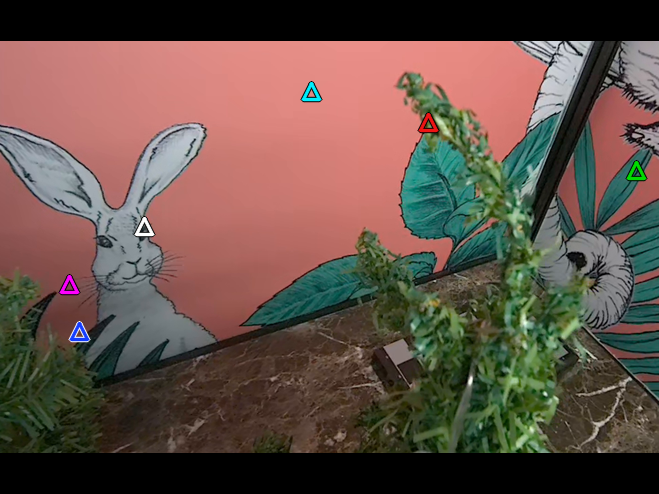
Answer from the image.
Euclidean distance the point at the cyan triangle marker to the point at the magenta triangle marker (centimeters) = 31
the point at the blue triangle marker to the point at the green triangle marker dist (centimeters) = 78
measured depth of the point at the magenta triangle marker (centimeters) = 54
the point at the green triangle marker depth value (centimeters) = 64
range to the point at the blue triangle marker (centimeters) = 58
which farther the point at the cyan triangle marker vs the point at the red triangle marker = point at the cyan triangle marker
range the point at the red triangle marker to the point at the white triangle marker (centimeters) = 46
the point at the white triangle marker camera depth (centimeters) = 54
